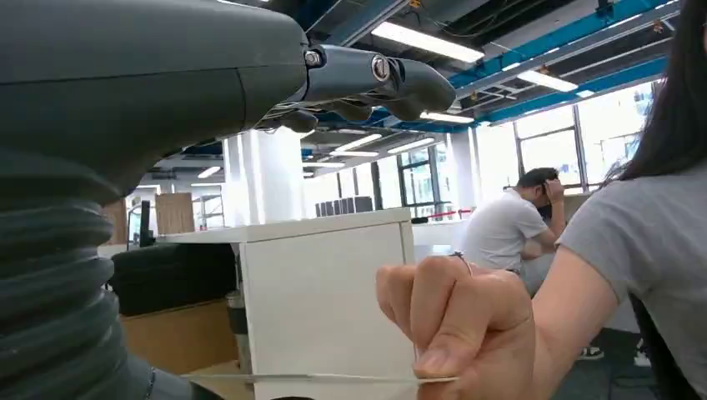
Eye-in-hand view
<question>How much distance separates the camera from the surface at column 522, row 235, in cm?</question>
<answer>Roughly 188.9 centimeters.</answer>
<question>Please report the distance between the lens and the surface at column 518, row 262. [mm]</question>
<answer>It's roughly 1938 millimeters from the lens.</answer>
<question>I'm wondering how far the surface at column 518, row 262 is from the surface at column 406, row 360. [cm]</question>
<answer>Estimated: 172.4 centimeters.</answer>
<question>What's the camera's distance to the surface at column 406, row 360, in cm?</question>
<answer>Roughly 42.1 centimeters.</answer>
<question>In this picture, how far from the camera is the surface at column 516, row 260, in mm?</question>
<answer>It's 1931 millimeters away.</answer>
